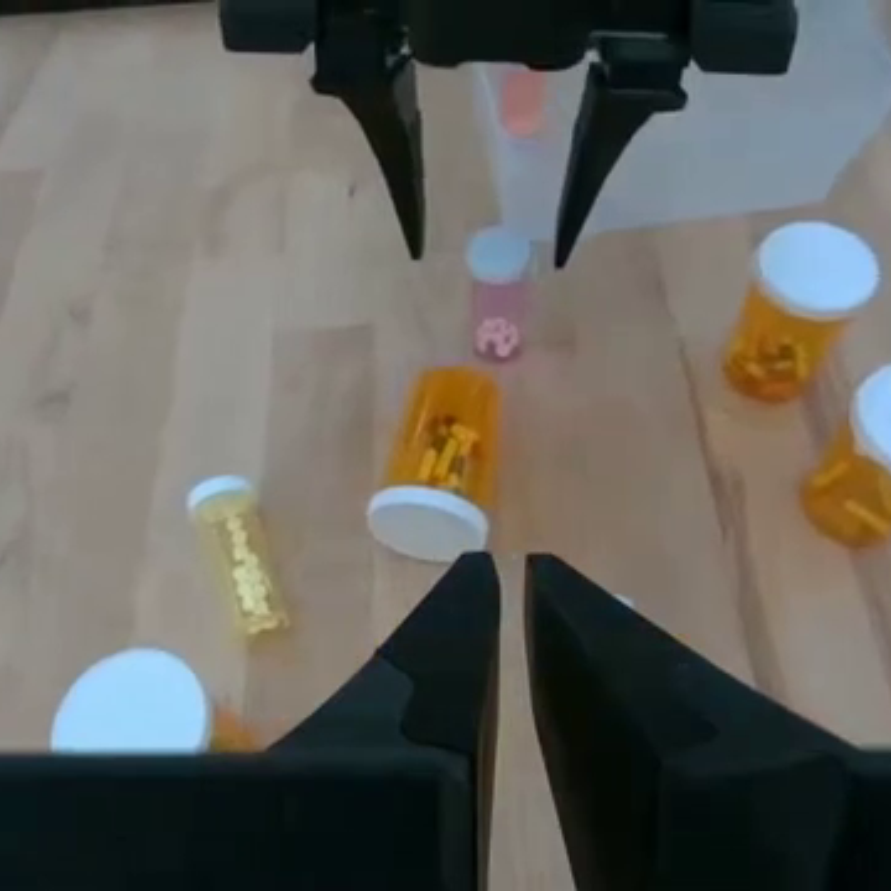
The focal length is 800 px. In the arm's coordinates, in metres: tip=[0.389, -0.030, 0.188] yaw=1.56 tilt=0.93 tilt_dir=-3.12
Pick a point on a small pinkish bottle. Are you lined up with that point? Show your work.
Small pinkish bottle: pixel (496, 293)
Where the gripper would land if it went straight down: (494, 822)
Gap right in the picture: about 0.007 m
Gap up in the picture: about 0.189 m
Picture right, in the arm's axes = (cos(yaw), sin(yaw)) = (cos(1.56), sin(1.56)) = (0.011, 1.000)
Picture up, in the arm's axes = (-sin(yaw), cos(yaw)) = (-1.000, 0.011)
Move = gap right * picture right + gap up * picture up = 0.007 * (0.011, 1.000) + 0.189 * (-1.000, 0.011) = (-0.189, 0.009) m
Goal = tip + move = (0.389, -0.030) + (-0.189, 0.009) = (0.200, -0.021) m
Distance to move = sqrt((-0.189)^2 + 0.009^2) = 0.189 m
Lined up (within 0.02 m)? 0.189 >= 0.02, so no
